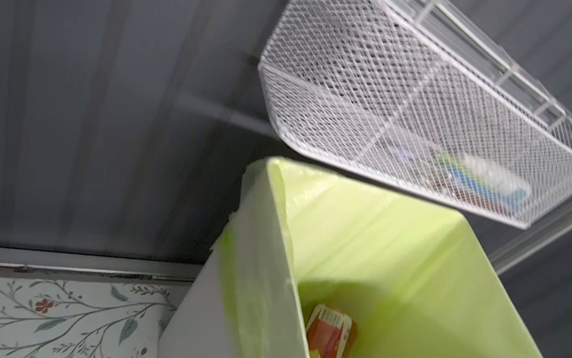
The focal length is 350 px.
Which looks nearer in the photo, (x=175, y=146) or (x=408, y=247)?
(x=175, y=146)

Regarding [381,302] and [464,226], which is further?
[381,302]

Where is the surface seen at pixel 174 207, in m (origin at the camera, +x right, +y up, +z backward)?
(-0.143, -0.036, -0.486)

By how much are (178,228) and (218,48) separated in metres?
0.27

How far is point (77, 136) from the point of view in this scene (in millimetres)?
379

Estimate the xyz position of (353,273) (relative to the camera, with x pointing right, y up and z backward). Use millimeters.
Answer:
(93, -120, -467)

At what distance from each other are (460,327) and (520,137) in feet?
0.71

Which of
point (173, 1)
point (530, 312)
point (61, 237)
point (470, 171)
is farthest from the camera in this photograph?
point (530, 312)

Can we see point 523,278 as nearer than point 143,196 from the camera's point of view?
No

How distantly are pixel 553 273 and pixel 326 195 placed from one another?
27.66 inches

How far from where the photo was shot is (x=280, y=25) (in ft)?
0.94

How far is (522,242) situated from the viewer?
779mm

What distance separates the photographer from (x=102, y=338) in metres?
0.45

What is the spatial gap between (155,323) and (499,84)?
505 mm

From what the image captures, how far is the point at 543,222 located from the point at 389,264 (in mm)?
514

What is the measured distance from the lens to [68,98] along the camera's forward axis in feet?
1.14

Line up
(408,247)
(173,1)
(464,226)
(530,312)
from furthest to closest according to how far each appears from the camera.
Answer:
1. (530,312)
2. (408,247)
3. (464,226)
4. (173,1)

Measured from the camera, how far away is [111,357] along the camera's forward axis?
17.19 inches

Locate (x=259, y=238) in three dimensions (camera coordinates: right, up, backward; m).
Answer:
(-0.018, -0.041, -0.259)

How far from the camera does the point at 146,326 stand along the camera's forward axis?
47.7cm

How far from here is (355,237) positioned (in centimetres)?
39.8

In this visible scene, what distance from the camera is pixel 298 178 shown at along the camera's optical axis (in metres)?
0.31

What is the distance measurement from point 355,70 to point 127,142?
27.0 cm
